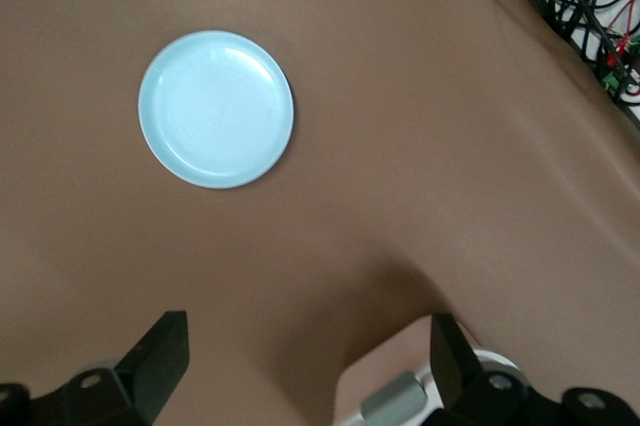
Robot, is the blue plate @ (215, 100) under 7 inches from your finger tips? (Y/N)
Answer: N
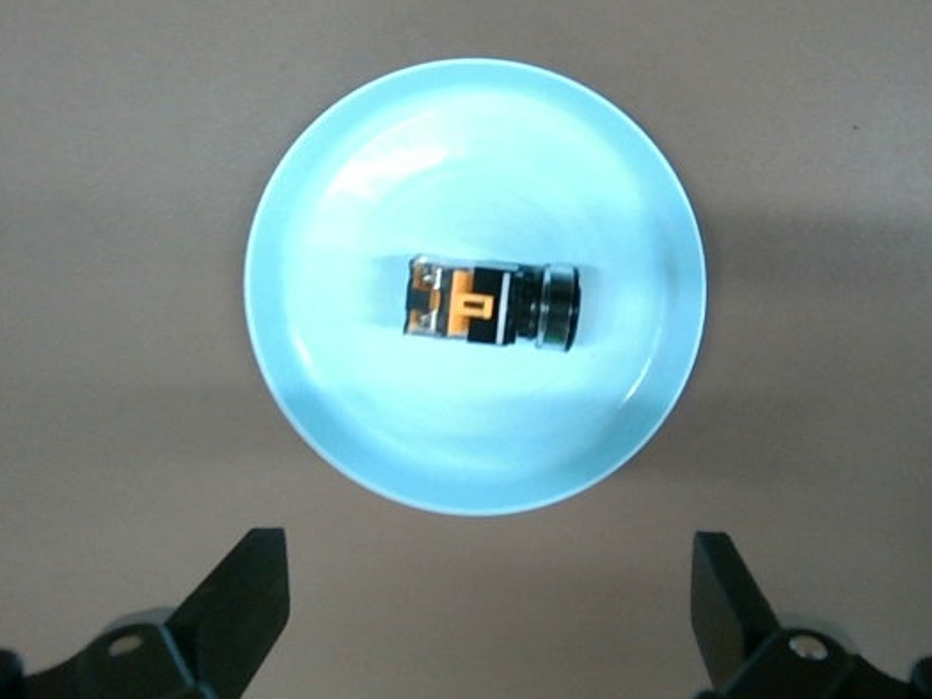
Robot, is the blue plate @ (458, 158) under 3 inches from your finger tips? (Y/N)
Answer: N
